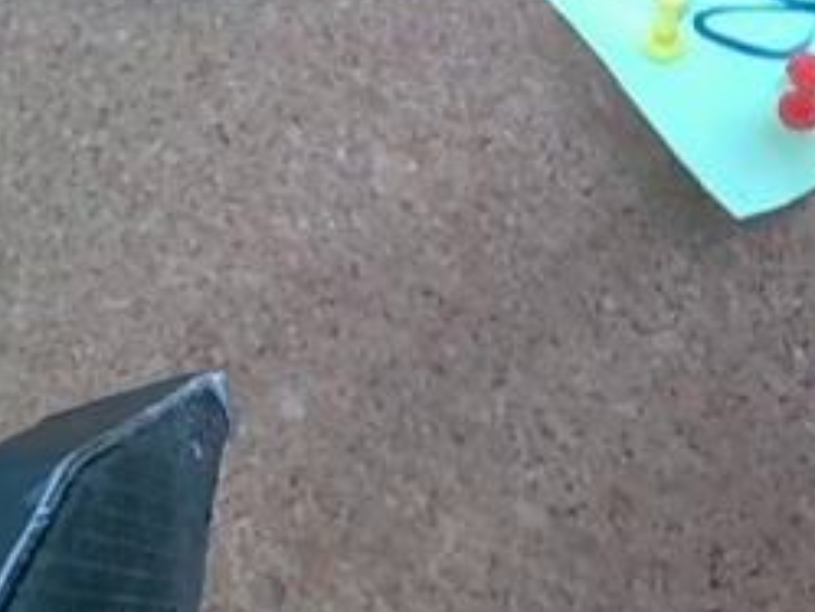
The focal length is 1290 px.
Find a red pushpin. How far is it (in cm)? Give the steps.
Location: (800, 90)
Opposite edges: (800, 128), (812, 51)
Span in pixels = sqrt((812 - 800)**2 + (128 - 51)**2) = 78 px
True span ~ 1.3 cm
Depth = focal length * true span / span in pixels = 1290 * 1.3 / 78 = 21.5 cm
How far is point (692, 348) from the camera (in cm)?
19.4
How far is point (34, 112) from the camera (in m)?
0.215
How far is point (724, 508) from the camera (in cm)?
18.2
